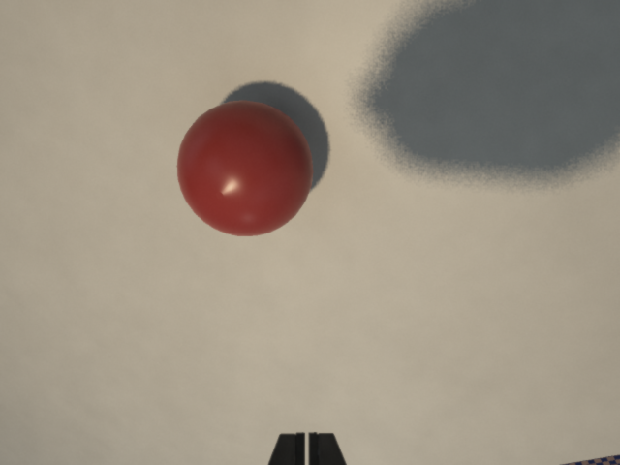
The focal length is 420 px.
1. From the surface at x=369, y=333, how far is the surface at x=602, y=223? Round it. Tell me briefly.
roughly 6 inches
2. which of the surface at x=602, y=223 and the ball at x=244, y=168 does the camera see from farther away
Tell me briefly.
The surface at x=602, y=223, I'd say.
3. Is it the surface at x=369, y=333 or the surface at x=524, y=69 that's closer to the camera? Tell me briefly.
Pretty sure it's the surface at x=524, y=69.
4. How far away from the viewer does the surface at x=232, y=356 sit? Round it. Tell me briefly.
Around 14 inches.
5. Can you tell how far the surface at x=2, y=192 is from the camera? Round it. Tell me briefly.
Looks like 13 inches.
